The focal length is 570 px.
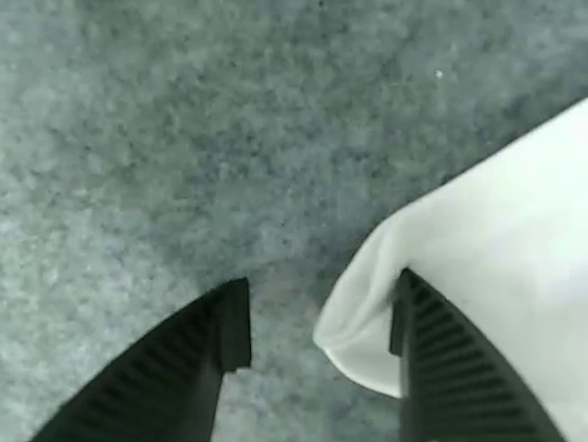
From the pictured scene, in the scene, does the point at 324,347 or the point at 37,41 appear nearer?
the point at 37,41

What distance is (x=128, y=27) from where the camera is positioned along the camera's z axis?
0.326ft

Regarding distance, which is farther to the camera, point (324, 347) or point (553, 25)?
point (324, 347)

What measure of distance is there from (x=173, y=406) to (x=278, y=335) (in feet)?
0.13

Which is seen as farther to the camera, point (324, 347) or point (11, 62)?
point (324, 347)

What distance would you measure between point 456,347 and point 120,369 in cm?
5.9

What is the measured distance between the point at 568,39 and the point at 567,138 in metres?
0.02

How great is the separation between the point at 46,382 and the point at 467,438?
0.10 metres

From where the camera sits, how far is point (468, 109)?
108 mm

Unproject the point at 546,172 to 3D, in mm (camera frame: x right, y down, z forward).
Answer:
(49, -10, 112)

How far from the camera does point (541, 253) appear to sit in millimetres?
116

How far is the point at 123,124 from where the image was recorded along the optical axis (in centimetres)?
10.7

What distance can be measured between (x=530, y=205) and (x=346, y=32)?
0.05 metres

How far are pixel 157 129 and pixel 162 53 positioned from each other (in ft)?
0.05

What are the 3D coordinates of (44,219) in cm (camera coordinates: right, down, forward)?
(-5.0, 0.0, 11.5)

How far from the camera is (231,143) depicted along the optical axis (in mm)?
109

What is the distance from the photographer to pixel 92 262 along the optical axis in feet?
0.39

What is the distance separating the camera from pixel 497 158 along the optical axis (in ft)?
0.36

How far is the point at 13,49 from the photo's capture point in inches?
3.96

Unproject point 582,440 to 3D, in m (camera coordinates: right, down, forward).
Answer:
(0.065, 0.050, 0.133)

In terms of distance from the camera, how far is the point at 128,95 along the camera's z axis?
10.5cm
